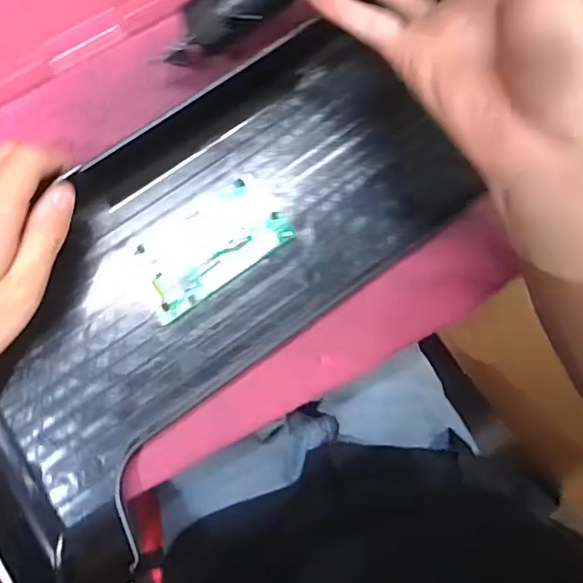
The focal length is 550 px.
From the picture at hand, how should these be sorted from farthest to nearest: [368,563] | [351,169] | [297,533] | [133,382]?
[297,533]
[368,563]
[351,169]
[133,382]

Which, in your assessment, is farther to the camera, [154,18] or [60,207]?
[154,18]

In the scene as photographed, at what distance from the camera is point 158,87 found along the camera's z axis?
32.4 centimetres

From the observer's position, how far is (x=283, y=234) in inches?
12.82

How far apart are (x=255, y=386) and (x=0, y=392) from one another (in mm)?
143

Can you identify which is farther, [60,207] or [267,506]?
[267,506]

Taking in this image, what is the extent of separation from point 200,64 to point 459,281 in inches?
8.20

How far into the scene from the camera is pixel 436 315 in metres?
0.344

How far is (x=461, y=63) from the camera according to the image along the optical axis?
0.832 feet

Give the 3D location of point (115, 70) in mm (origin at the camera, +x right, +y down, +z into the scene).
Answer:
(-113, -141, 318)

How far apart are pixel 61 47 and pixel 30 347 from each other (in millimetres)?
189

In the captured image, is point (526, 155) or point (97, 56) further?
point (97, 56)

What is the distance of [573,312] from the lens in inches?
12.17

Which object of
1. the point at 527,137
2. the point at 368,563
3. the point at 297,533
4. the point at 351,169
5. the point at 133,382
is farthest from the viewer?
the point at 297,533

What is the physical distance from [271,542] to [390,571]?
0.100 meters

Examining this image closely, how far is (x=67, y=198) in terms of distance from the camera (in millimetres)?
259

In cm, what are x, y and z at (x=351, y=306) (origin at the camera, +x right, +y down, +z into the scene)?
(3.1, 0.6, 33.2)

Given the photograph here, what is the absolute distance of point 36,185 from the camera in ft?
0.815

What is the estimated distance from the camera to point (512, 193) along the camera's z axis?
0.263 m

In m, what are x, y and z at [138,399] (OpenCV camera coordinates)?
(-0.087, 0.058, 0.305)

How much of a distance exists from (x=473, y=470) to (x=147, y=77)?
0.405 meters

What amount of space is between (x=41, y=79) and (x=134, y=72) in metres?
0.060

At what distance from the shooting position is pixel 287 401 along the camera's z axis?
1.087ft
